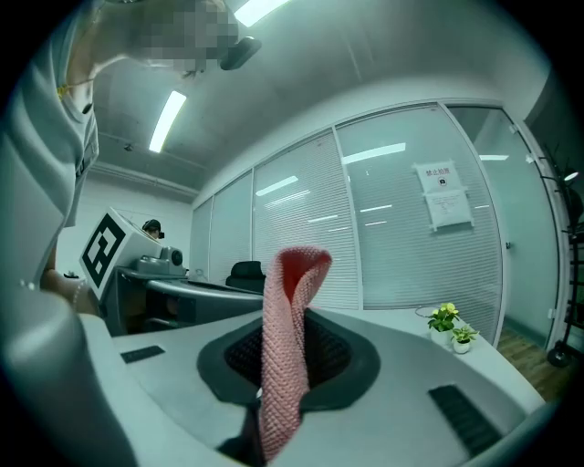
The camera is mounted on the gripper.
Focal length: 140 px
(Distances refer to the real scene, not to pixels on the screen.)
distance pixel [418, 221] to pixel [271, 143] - 169.6 cm.
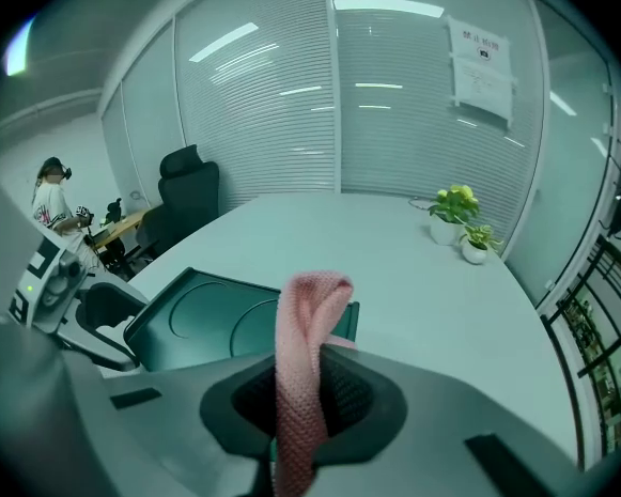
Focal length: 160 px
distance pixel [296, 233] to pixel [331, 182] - 50.0 cm.
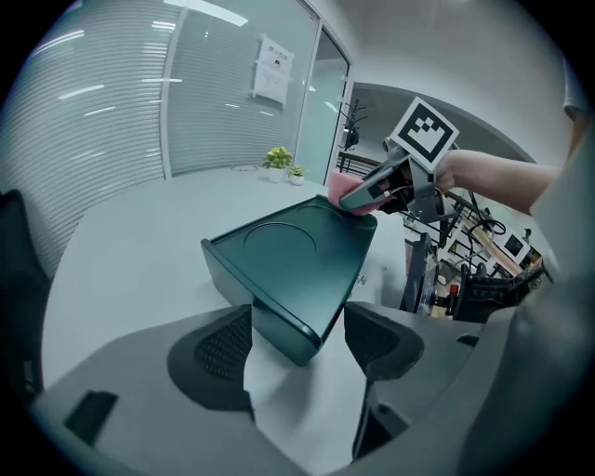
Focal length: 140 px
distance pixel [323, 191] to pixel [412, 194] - 45.3 cm.
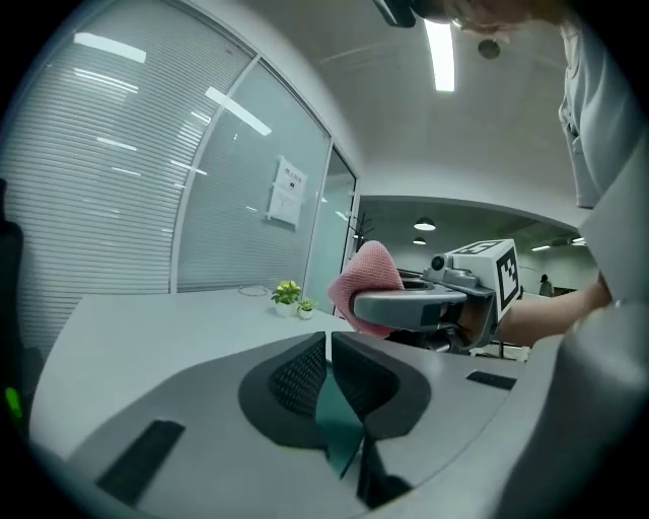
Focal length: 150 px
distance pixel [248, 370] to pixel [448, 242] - 418.1 cm.
